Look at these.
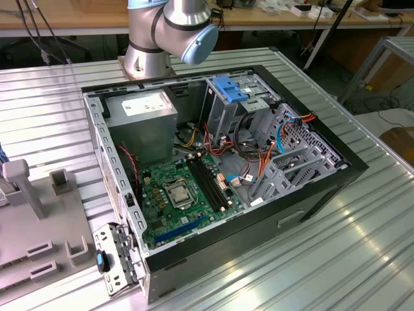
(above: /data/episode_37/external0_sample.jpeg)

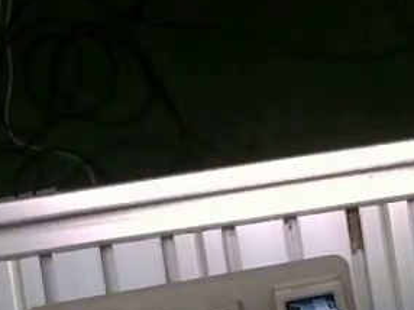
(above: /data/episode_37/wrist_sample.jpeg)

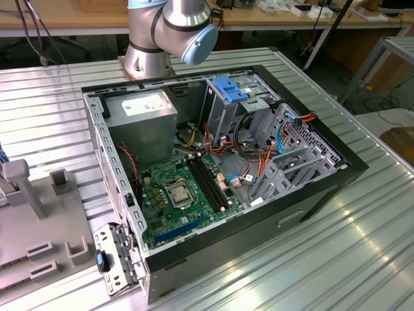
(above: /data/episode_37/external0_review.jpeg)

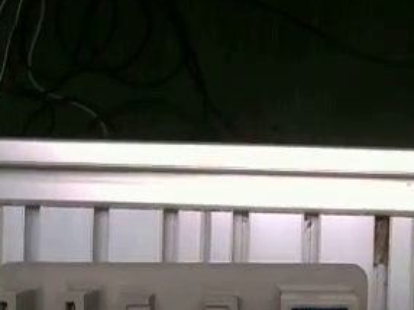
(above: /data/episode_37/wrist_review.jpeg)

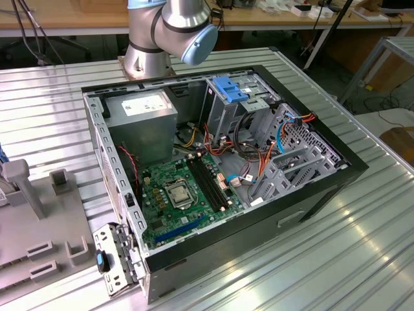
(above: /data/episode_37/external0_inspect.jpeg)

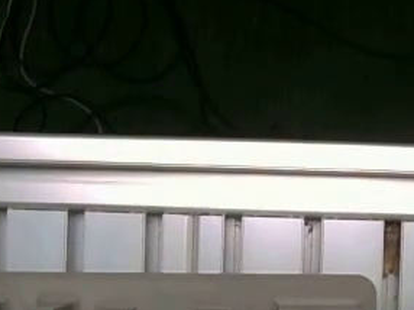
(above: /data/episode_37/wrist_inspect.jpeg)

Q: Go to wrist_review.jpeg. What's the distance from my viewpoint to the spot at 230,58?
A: 46.9 inches, roughly.
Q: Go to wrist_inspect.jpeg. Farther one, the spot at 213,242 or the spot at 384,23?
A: The more distant is the spot at 384,23.
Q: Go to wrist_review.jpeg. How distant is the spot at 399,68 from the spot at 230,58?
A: It's about 13.3 inches.
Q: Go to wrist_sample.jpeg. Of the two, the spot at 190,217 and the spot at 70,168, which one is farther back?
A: Farther: the spot at 70,168
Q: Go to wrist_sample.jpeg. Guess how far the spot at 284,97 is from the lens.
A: The camera is 47.5 inches from the spot at 284,97.
